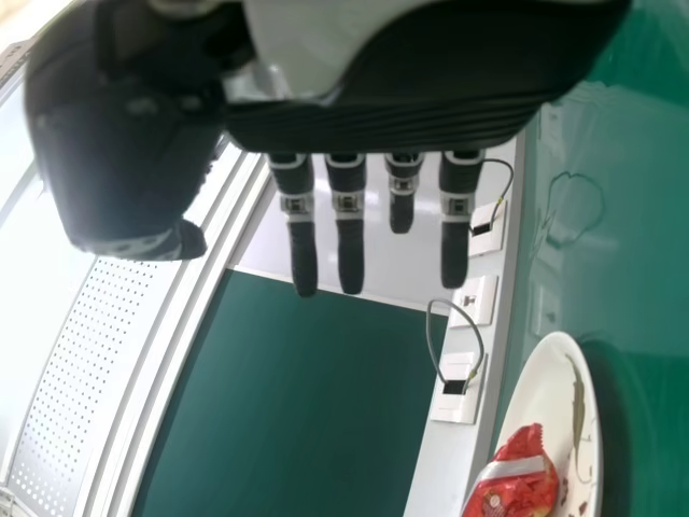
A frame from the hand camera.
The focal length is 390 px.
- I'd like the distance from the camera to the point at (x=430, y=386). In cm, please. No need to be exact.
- around 62 centimetres
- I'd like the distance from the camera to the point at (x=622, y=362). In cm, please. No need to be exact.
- around 17 centimetres
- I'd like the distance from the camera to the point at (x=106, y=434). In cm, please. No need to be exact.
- around 60 centimetres
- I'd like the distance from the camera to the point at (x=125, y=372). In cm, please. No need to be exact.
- around 68 centimetres
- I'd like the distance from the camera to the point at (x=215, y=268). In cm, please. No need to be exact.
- around 82 centimetres
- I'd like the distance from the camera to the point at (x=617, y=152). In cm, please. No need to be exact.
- around 23 centimetres
